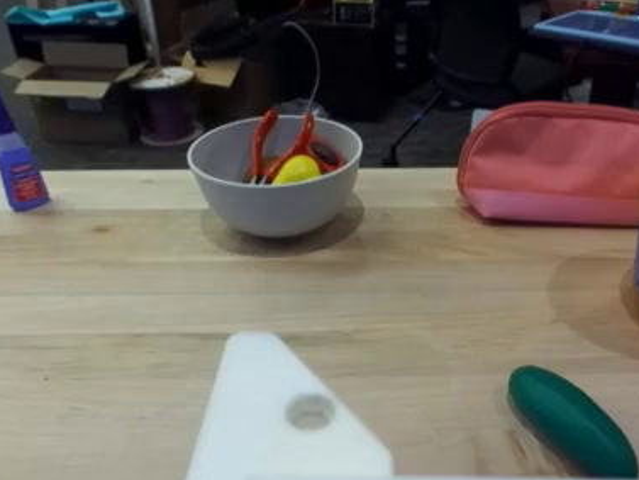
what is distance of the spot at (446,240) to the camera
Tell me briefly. The camera is 55 centimeters from the spot at (446,240).
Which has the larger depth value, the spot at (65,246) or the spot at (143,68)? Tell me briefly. The spot at (143,68) is the more distant one.
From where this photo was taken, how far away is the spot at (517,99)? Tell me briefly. About 209 centimeters from the camera.
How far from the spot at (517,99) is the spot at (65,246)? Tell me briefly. That's roughly 184 centimeters.
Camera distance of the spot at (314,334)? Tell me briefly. It's 45 centimeters away.
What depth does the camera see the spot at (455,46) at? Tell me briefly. Approximately 219 centimeters.
